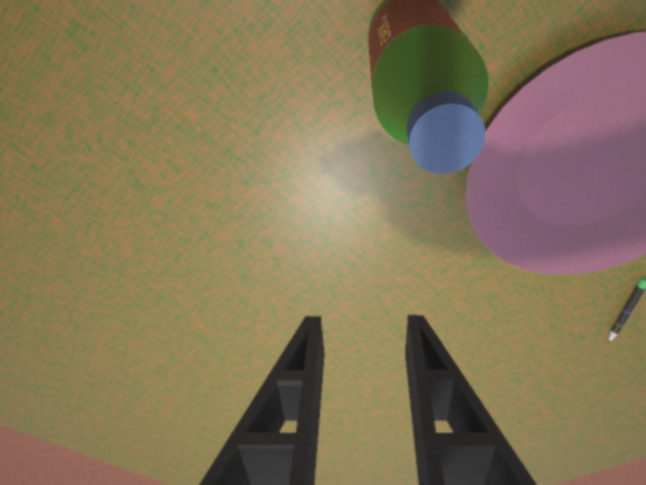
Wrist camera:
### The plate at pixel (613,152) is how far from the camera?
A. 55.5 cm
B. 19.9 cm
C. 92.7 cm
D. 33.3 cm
D

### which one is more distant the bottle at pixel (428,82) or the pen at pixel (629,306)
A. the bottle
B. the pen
B

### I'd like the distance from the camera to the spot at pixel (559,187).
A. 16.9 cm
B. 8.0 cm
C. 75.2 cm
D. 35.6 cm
D

